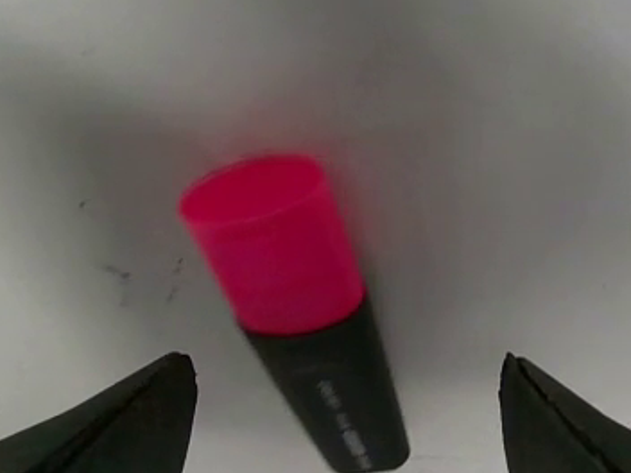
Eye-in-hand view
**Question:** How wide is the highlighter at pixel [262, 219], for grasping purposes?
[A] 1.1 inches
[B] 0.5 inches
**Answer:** [A]

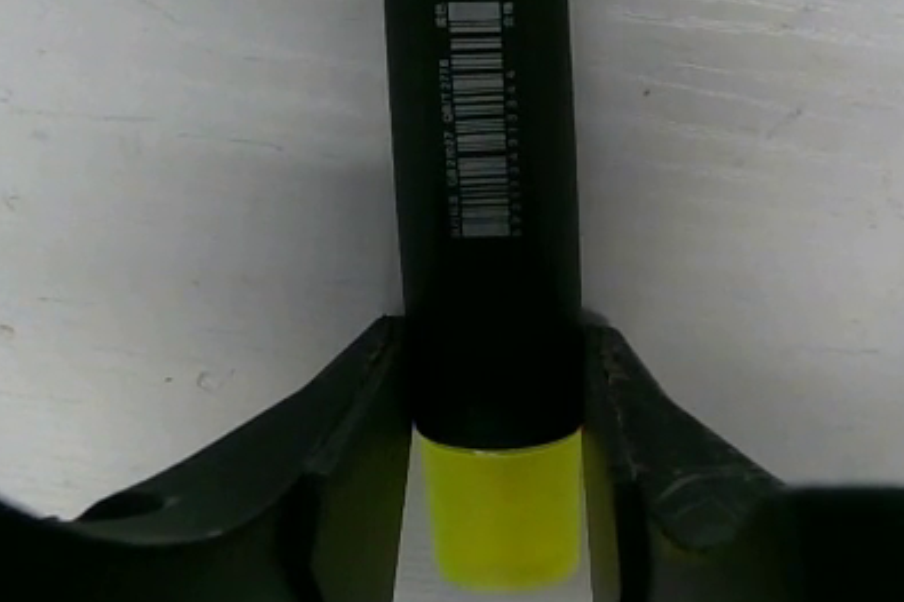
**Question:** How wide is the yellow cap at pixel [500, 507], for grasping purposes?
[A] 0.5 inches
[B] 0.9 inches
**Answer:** [B]

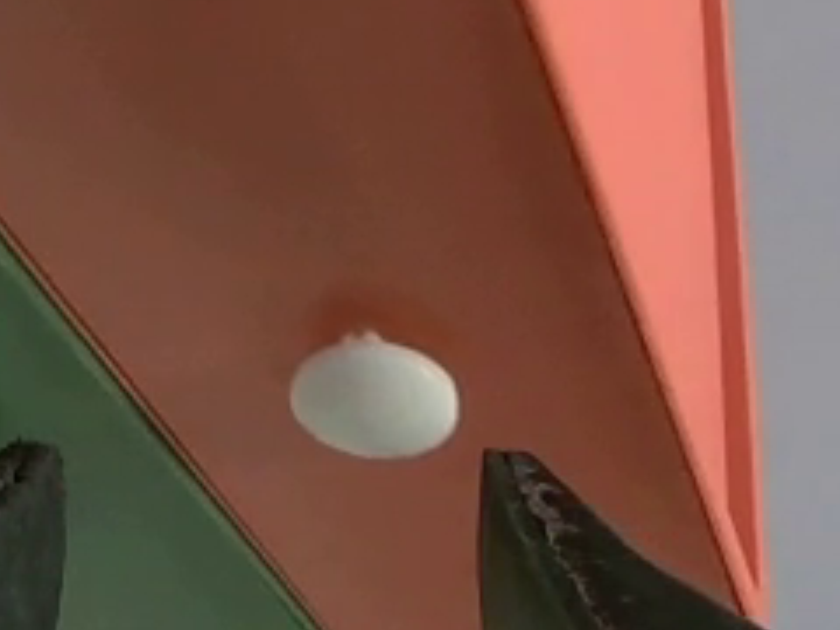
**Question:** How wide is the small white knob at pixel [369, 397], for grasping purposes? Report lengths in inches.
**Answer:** 0.8 inches

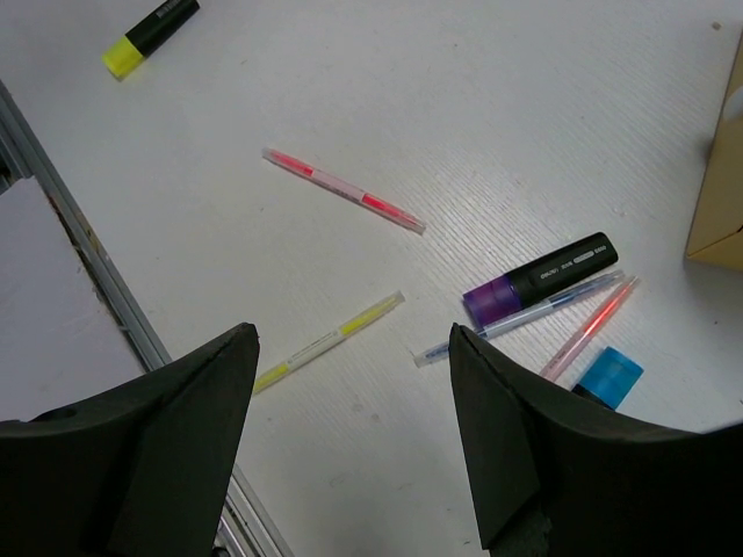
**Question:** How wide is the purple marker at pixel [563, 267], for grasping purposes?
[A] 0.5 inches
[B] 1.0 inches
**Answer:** [B]

